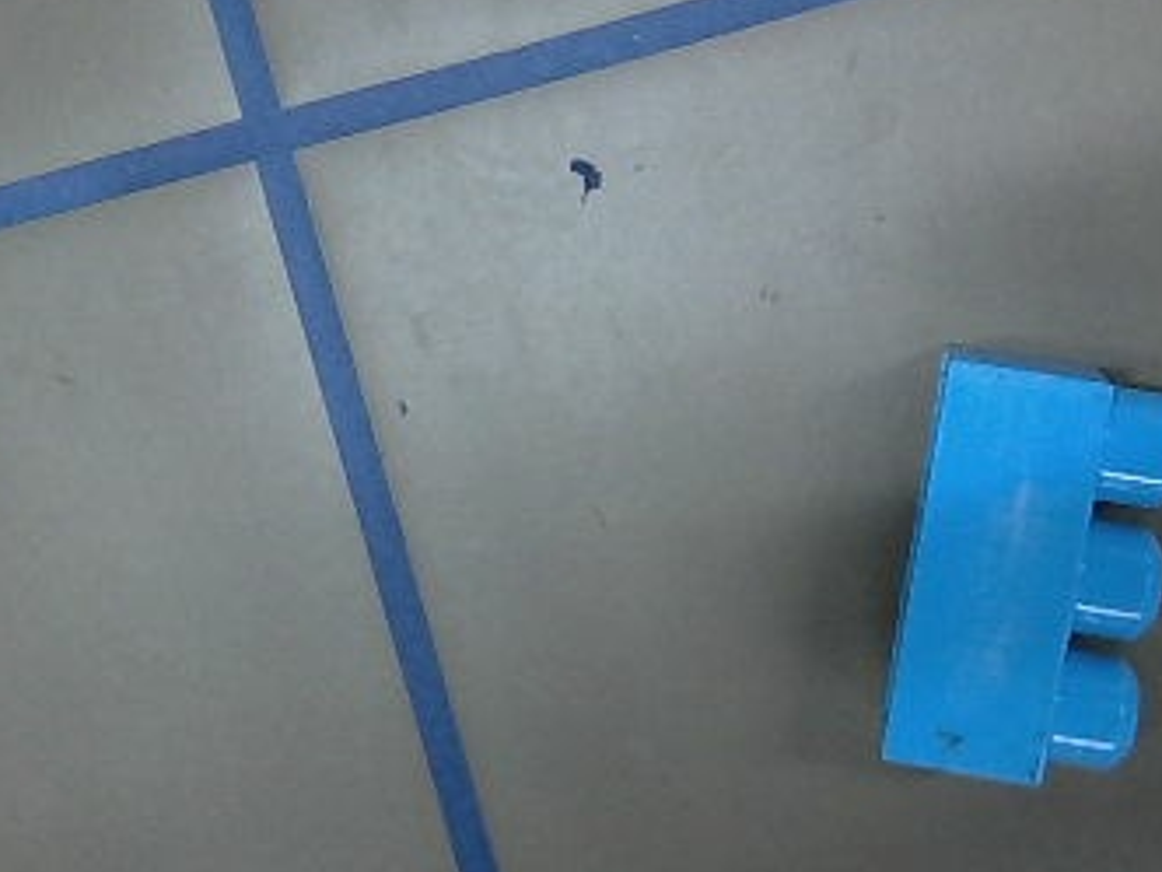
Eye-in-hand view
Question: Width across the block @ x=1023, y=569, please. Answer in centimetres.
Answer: 5.8

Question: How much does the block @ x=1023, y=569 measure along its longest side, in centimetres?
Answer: 9.6

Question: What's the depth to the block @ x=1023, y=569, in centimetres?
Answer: 36.9

